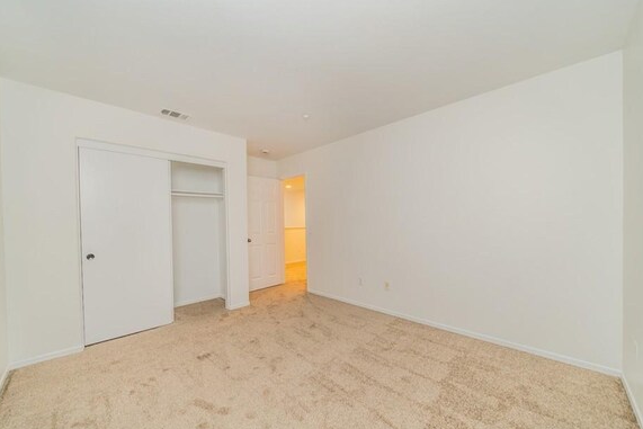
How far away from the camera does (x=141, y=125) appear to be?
3024mm

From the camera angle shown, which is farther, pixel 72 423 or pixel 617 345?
pixel 617 345

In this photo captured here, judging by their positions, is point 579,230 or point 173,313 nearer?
point 579,230

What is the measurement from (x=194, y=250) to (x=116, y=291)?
1380mm

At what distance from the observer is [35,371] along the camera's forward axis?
217cm

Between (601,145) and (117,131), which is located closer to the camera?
(601,145)

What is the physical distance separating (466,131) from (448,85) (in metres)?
0.56

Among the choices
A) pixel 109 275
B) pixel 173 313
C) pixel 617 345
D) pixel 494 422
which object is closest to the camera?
pixel 494 422

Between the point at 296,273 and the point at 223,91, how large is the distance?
4413 mm

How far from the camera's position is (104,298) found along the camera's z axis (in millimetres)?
2748

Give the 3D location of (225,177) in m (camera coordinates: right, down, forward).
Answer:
(-1.38, -0.53, 3.75)

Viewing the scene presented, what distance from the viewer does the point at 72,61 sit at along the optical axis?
2062 millimetres

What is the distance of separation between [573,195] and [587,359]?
1362 millimetres

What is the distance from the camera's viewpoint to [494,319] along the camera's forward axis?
8.46ft

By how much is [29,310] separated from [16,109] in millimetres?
1794

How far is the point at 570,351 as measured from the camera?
2.18 meters

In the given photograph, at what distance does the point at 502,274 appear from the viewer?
2.54 metres

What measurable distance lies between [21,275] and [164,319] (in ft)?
4.48

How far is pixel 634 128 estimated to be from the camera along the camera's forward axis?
5.79 ft

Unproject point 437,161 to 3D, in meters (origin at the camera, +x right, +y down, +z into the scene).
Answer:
(1.34, -0.61, 3.03)

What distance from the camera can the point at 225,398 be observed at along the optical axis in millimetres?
1807

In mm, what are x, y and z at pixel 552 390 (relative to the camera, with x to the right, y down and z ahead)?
(1670, 1276, 1839)

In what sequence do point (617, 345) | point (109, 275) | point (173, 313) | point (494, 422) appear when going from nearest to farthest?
point (494, 422)
point (617, 345)
point (109, 275)
point (173, 313)
